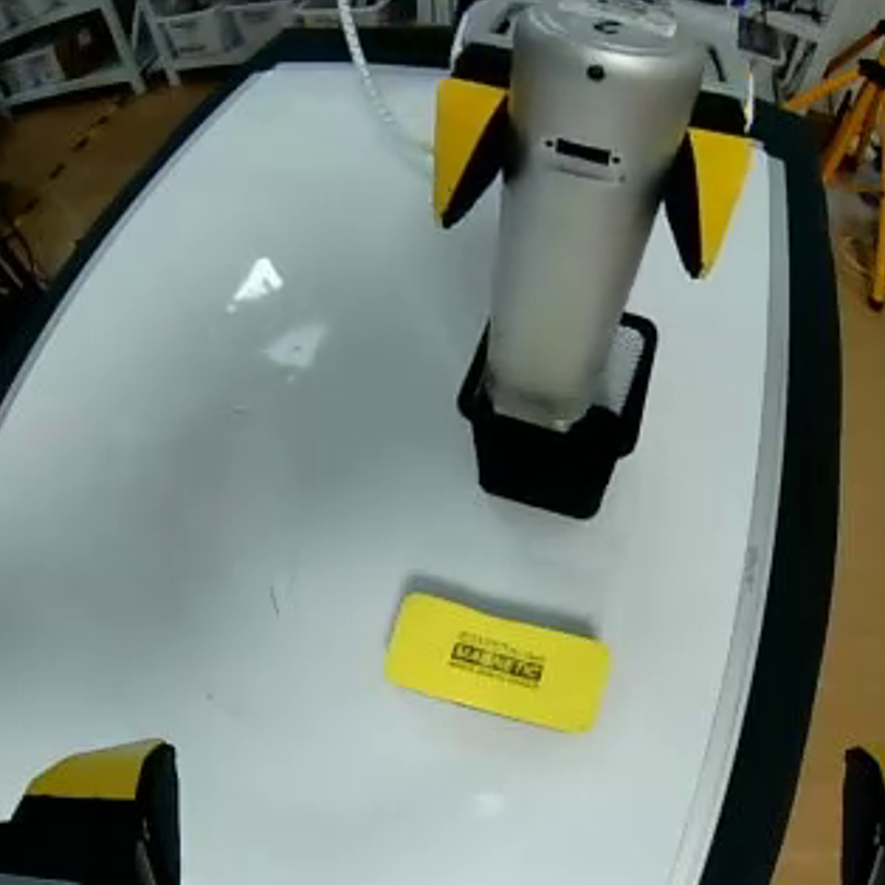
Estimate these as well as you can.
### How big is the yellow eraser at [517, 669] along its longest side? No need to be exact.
11 centimeters.

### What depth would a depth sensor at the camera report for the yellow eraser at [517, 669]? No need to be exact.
28 centimeters.

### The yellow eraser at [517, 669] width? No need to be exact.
5 centimeters.

